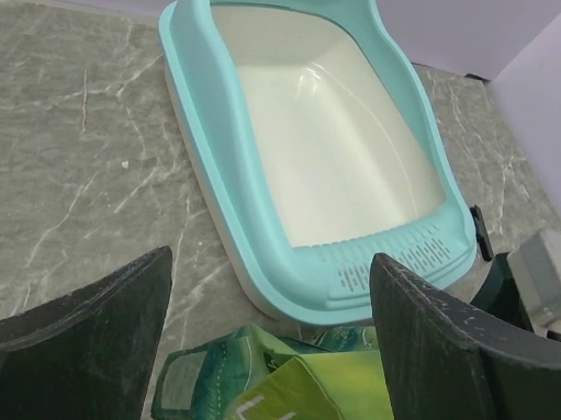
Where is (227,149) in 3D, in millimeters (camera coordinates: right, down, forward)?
(-53, -61, 437)

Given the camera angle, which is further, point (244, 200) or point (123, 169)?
point (123, 169)

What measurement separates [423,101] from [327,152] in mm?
161

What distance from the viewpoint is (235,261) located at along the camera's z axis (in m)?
0.443

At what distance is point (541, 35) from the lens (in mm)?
881

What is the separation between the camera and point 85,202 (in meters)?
0.484

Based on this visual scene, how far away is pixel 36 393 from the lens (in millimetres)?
72

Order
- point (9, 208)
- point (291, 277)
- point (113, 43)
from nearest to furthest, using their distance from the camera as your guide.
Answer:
1. point (291, 277)
2. point (9, 208)
3. point (113, 43)

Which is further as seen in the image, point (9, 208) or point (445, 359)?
point (9, 208)

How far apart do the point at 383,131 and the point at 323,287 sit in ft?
1.111

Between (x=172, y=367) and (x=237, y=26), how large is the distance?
480 mm

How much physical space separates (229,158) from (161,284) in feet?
0.998

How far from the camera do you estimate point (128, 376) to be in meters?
0.112

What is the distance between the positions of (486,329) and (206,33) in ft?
1.475

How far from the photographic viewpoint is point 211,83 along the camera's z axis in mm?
453

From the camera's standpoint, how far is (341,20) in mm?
655

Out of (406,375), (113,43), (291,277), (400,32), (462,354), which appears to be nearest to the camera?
(462,354)

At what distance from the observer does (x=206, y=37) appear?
1.503 feet

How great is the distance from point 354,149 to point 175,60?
30.8 cm

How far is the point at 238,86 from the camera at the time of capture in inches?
17.10

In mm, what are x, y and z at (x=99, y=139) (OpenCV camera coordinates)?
(-223, -86, 530)

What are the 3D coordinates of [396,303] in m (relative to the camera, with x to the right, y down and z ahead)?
(0.030, 0.024, 0.112)

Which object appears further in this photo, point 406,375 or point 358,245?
point 358,245
